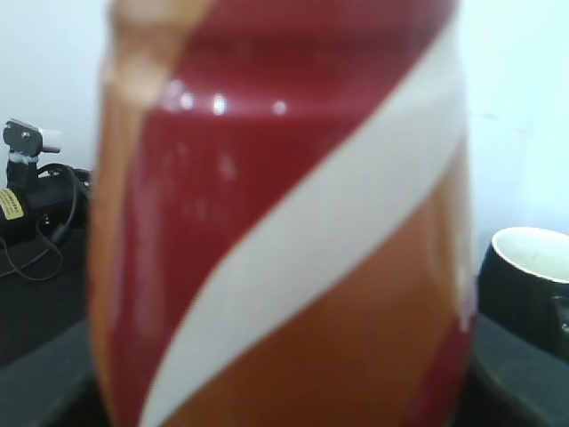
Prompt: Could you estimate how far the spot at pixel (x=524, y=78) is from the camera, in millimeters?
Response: Its depth is about 431mm.

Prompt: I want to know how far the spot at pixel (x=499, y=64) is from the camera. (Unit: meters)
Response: Close to 0.431m.

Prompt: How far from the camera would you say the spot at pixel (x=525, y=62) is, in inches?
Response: Close to 16.8in.

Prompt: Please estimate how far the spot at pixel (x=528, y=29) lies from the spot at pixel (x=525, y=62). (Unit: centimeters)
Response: Looks like 3.0cm.

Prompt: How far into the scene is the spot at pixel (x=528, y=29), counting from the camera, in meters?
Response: I'd estimate 0.416m.

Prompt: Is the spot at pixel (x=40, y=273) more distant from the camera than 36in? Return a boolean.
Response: False

